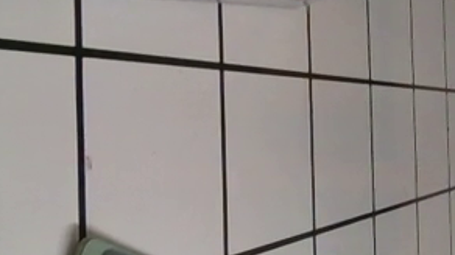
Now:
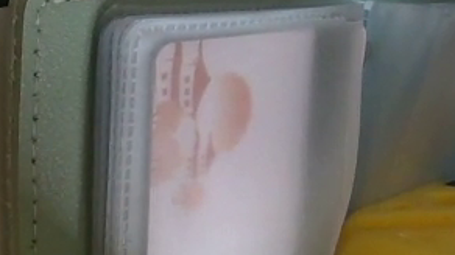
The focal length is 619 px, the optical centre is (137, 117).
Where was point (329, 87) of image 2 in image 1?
out of view
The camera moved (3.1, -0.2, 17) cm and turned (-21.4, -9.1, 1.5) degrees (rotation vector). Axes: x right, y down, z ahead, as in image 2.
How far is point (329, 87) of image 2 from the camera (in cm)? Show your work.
Match in image 1: out of view, so can't triangulate
Estimated depth ≈ 10.9 cm
